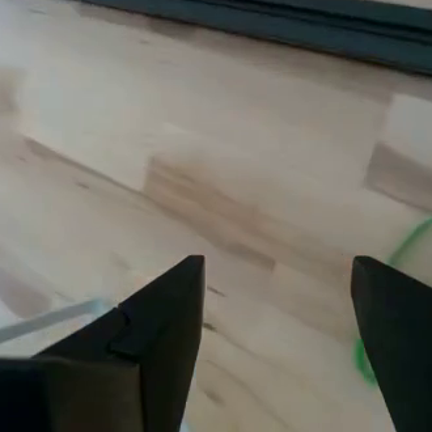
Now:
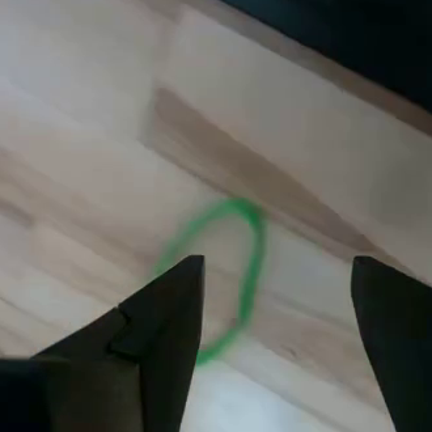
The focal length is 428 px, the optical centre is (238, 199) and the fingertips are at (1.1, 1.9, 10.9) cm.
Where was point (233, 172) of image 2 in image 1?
out of view
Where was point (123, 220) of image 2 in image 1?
[346, 249]
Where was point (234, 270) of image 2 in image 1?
out of view
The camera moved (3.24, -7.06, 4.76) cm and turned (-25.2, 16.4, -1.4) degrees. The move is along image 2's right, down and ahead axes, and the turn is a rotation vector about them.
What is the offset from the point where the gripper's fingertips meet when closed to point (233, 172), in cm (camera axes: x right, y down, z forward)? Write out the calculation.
Match in image 1: out of view, so can't triangulate
Depth: about 12.5 cm
Right of the camera = (x - centre x) * depth / focal length = (233 - 238) * 12.5 / 428 = -0.1 cm
Down from the camera = (y - centre y) * depth / focal length = (172 - 199) * 12.5 / 428 = -0.8 cm
Offset = (right, down, depth) - fingertips = (-0.1, -0.8, 12.5) - (1.1, 1.9, 10.9) = (-1.2, -2.7, 1.6) cm
Is that point where the fingertips would close? no
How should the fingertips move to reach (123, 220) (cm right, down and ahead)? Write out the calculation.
Match in image 1: (346, 249)
Lens distortion: small
Corrected for the turn = (346, 249) rotated by (25.2, -16.4, 1.4) degrees = (222, 57)
Parallax in y = 57 - 220 = -163 px
Pixels from centre = 57 - 199 = -142 px
Depth = (focal length * move down - pixels from centre * move ahead) / parallax = (428 * (-7.06) - (-142) * 4.76) / (-163) = (-3021.68 - (-675.92)) / (-163) = -2345.76 / (-163) = 14.4 cm
Right of the camera = (x - centre x) * depth / focal length = (123 - 238) * 14.4 / 428 = -3.9 cm
Down from the camera = (y - centre y) * depth / focal length = (220 - 199) * 14.4 / 428 = 0.7 cm
Offset = (right, down, depth) - fingertips = (-3.9, 0.7, 14.4) - (1.1, 1.9, 10.9) = (-5.0, -1.2, 3.5) cm
Is that point where the fingertips would close? no
